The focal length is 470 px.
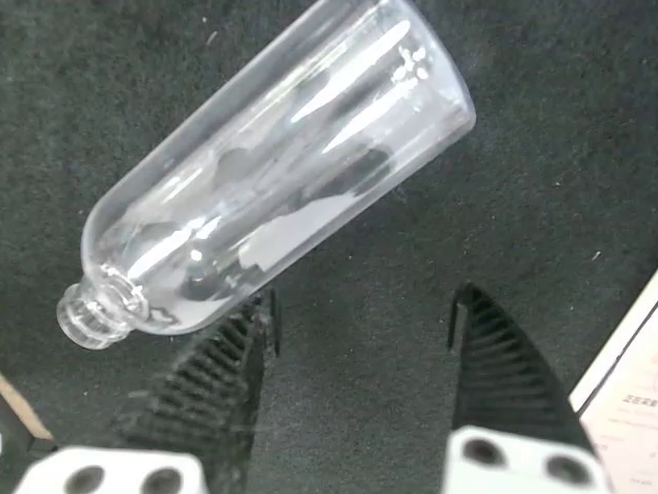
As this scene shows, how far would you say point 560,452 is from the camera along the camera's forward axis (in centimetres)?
7.7

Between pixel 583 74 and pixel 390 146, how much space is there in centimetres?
6.4

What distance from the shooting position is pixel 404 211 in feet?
0.459

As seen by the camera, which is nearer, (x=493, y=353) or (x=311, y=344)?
(x=493, y=353)

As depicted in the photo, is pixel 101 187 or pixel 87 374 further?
pixel 87 374

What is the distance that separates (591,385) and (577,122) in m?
0.095

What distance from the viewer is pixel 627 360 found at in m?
0.163

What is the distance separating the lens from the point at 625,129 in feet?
0.432

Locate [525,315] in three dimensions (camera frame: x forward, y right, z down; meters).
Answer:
(0.159, 0.066, 0.023)

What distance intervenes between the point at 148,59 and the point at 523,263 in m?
0.123

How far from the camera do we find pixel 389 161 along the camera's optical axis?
0.102 m

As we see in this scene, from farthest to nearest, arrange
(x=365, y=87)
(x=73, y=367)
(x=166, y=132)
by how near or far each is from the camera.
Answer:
(x=73, y=367) > (x=166, y=132) > (x=365, y=87)

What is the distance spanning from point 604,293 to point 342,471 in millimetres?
117

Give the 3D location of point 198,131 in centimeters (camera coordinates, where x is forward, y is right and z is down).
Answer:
(11.9, -3.3, -2.9)

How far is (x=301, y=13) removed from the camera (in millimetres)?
114

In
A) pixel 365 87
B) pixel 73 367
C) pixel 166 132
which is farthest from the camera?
pixel 73 367

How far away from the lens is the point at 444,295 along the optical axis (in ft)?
0.506

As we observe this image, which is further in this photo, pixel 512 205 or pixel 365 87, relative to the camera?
pixel 512 205

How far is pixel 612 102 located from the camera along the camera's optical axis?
128mm

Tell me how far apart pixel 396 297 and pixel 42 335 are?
0.115 meters

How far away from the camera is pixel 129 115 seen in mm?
123

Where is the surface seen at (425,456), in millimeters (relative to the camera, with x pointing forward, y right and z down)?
(188, 38, 82)

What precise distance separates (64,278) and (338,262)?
83 mm
